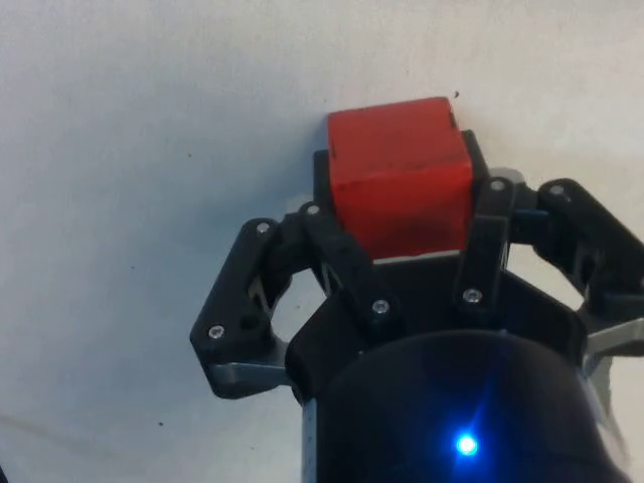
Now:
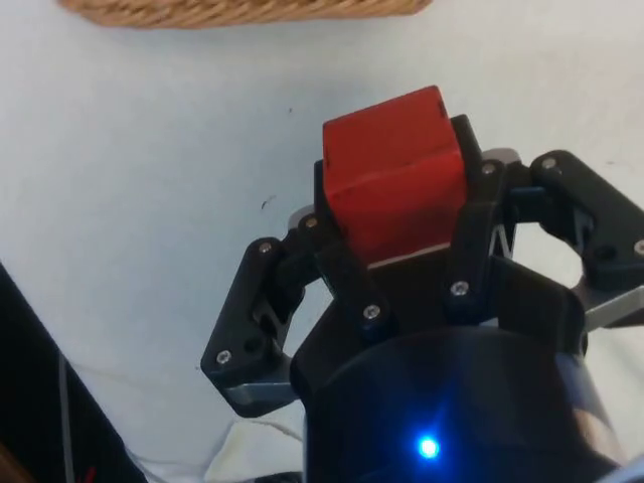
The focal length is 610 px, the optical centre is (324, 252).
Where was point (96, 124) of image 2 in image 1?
[135, 54]
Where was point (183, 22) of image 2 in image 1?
out of view
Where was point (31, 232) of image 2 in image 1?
out of view
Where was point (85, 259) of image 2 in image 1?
[41, 259]
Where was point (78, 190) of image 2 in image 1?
[67, 156]
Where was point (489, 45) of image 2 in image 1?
out of view
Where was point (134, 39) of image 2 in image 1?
out of view
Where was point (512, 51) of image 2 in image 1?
out of view
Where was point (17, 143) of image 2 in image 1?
out of view
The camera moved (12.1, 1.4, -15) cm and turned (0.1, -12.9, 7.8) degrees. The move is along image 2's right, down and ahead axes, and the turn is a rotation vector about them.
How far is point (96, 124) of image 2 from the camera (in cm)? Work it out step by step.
Same point in image 1: (135, 54)
Lens distortion: small
With the camera's turn undone = (135, 54) rotated by (-0.1, 12.9, -7.8) degrees = (254, 81)
Parallax in x = 254 - 96 = 158 px
Pixels from centre = 254 - 324 = -70 px
Depth = (focal length * move right - pixels from centre * move ahead) / parallax = (610 * 12.1 - (-70) * (-15)) / 158 = (7381 - 1050) / 158 = 6331 / 158 = 40.1 cm
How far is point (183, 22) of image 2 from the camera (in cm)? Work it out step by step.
Same point in image 1: out of view, so can't triangulate
Depth by eye ~ 28.0 cm
